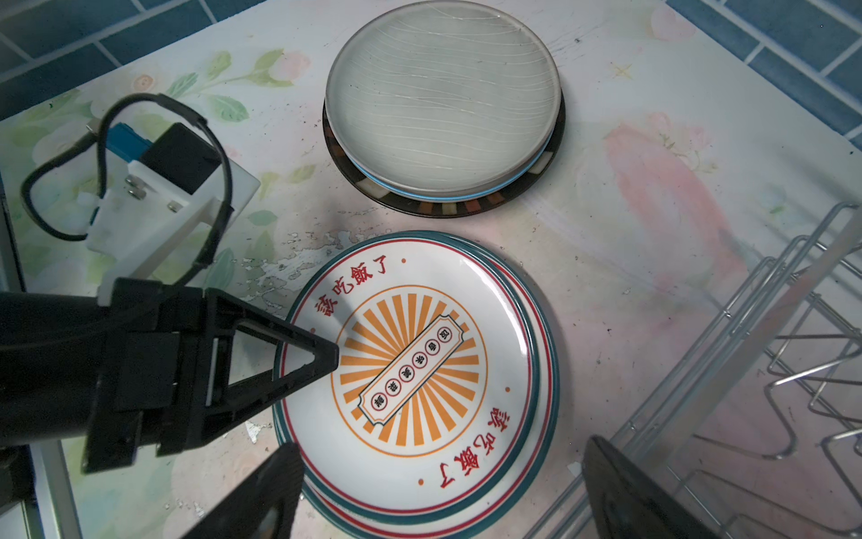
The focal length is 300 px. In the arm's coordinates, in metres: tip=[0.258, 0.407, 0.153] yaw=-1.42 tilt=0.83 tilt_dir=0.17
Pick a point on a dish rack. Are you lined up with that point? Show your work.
Dish rack: at (764, 474)
Going straight down, the gripper lands at: (438, 428)
Error right in the image ≈ 0.231 m
Error up in the image ≈ -0.029 m
Image right, in the arm's axes = (cos(yaw), sin(yaw)) = (cos(-1.42), sin(-1.42)) = (0.150, -0.989)
Image up, in the arm's axes = (-sin(yaw), cos(yaw)) = (0.989, 0.150)
Move = error right × image right + error up × image up = 0.231 × (0.150, -0.989) + (-0.029) × (0.989, 0.150) = (0.006, -0.233) m
Goal = tip + move = (0.258, 0.407) + (0.006, -0.233) = (0.264, 0.174) m
Distance to move = √(0.006² + (-0.233)²) = 0.233 m
Lined up (within 0.02 m)? 0.233 ≥ 0.02, so no
